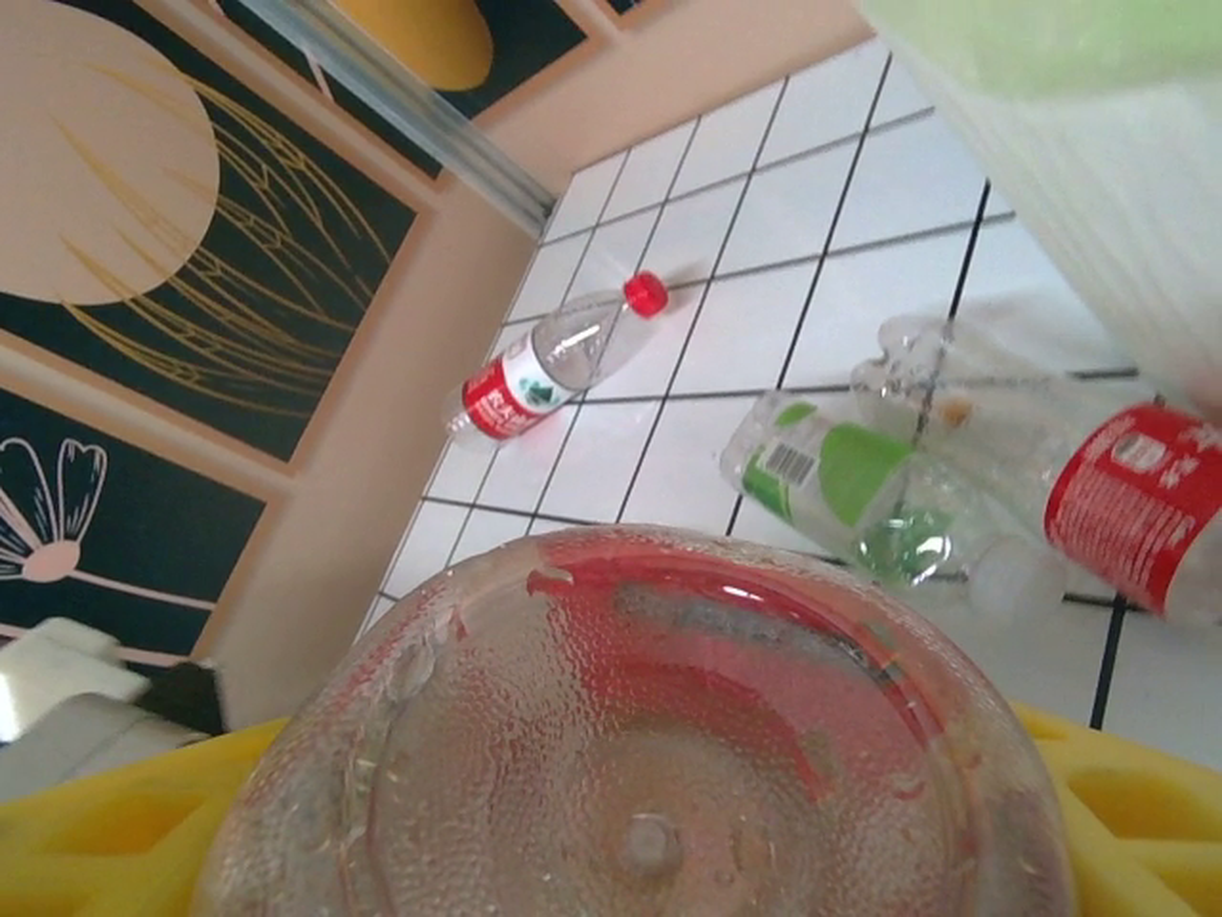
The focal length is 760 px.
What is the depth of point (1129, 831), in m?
0.07
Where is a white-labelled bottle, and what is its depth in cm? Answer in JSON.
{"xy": [854, 488], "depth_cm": 31.4}
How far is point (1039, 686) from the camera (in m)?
0.28
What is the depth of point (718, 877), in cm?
6.7
